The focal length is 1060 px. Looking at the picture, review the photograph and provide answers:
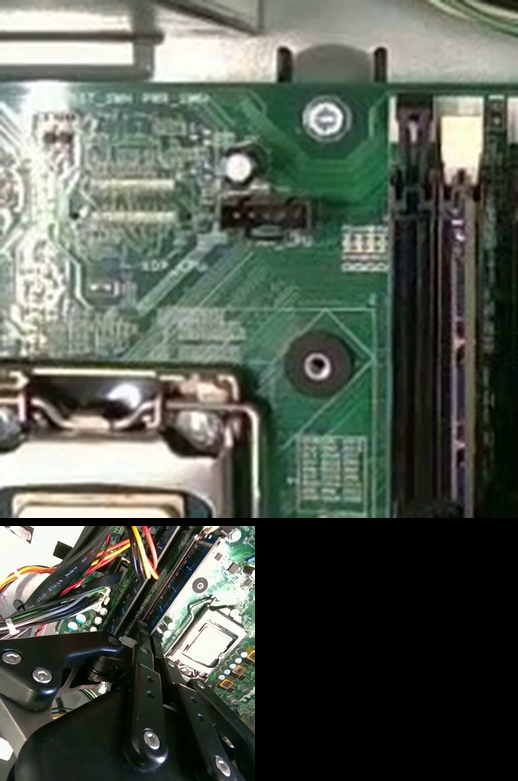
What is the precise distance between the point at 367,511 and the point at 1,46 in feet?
0.345

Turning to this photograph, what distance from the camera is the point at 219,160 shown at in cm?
18.7

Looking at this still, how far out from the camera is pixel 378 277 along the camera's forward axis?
18.5cm

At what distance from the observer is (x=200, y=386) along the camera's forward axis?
0.621ft

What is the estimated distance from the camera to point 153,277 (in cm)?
19.1

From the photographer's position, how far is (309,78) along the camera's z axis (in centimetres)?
19.1

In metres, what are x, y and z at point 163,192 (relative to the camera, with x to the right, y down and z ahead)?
(-0.016, -0.012, 0.189)

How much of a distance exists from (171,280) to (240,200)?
0.020 meters

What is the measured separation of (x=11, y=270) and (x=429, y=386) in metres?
0.077

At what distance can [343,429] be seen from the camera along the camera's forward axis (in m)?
0.189

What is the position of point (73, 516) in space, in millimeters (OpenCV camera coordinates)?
(-31, 44, 194)

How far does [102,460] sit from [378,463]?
0.156 feet

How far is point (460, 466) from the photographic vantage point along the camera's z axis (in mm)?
171

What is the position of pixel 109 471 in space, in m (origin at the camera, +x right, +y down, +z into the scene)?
(-0.025, 0.036, 0.192)

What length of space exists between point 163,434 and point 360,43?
0.253ft

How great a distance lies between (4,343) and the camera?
198mm

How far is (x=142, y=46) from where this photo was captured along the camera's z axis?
190mm
